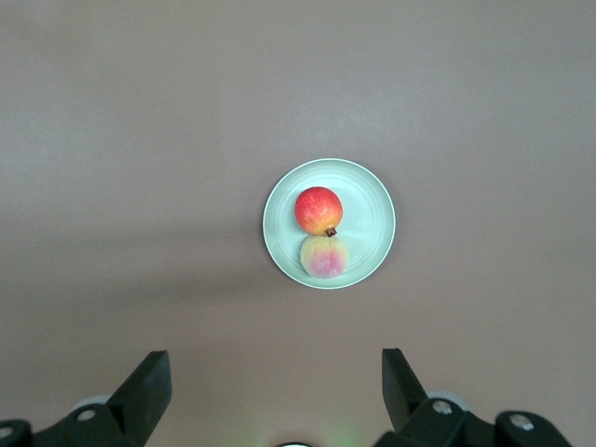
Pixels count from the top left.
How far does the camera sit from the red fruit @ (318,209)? 55.5 centimetres.
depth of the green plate 62.9 centimetres.
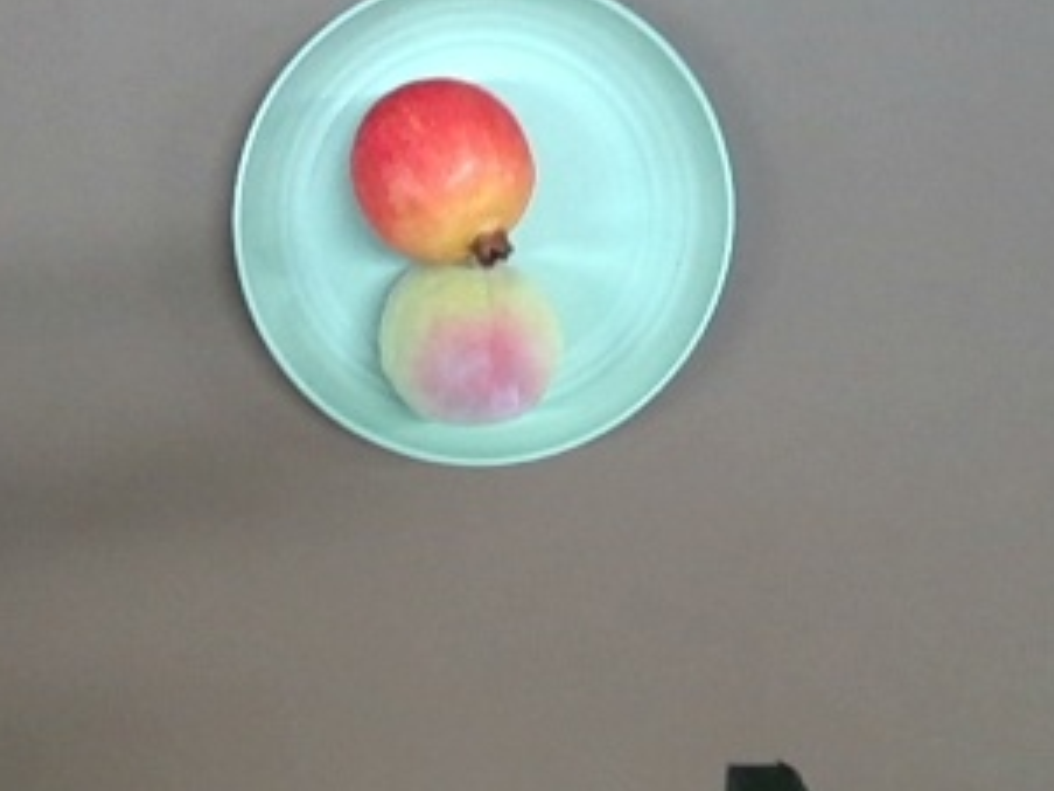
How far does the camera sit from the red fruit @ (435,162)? 54.9 centimetres.
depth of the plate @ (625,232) 62.7 centimetres.
